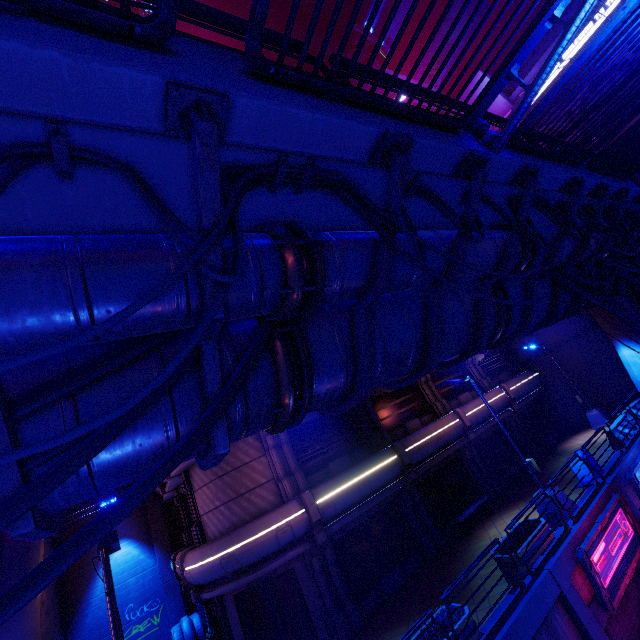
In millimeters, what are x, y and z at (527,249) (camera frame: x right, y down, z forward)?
(3810, -1294, 5875)

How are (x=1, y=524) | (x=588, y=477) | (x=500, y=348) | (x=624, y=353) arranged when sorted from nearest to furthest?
1. (x=1, y=524)
2. (x=588, y=477)
3. (x=624, y=353)
4. (x=500, y=348)

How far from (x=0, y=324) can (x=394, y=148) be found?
3506 mm

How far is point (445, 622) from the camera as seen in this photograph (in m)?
7.89

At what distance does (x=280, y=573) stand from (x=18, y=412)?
521 inches

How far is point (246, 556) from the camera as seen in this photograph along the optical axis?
11180mm

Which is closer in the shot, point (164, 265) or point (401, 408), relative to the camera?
point (164, 265)

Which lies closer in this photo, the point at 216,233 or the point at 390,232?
the point at 216,233

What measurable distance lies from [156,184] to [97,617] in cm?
2589

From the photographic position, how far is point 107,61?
1836 millimetres

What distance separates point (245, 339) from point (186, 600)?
80.3 feet

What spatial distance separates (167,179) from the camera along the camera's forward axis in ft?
8.73

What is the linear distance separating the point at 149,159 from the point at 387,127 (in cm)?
218

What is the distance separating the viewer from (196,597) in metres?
12.4

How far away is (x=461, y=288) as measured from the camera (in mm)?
3451

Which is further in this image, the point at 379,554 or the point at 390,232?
the point at 379,554

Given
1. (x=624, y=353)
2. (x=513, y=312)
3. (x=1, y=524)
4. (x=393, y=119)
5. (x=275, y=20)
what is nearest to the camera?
(x=1, y=524)

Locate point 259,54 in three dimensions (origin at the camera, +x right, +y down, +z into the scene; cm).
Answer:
(-45, -197, 238)

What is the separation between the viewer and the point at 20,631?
12.3 metres

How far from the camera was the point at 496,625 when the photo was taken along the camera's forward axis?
25.1 feet

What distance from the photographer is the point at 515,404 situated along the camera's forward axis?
66.5ft

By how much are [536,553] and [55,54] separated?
13403 millimetres

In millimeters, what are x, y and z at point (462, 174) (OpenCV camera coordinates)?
(1870, -1909, 4199)
